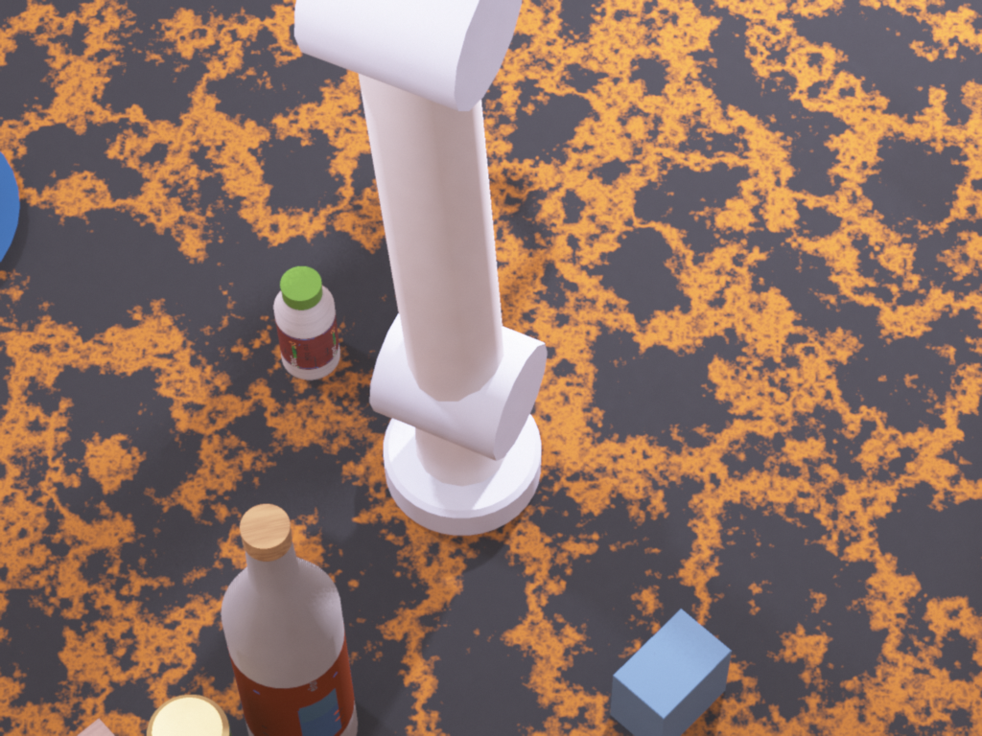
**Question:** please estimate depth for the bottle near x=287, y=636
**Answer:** That's 5.2 feet.

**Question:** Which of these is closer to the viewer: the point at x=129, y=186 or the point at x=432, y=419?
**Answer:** Closer: the point at x=432, y=419

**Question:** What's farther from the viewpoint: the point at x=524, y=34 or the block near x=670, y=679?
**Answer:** the point at x=524, y=34

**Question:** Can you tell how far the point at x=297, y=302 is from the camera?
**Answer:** I'd say 6.0 feet.

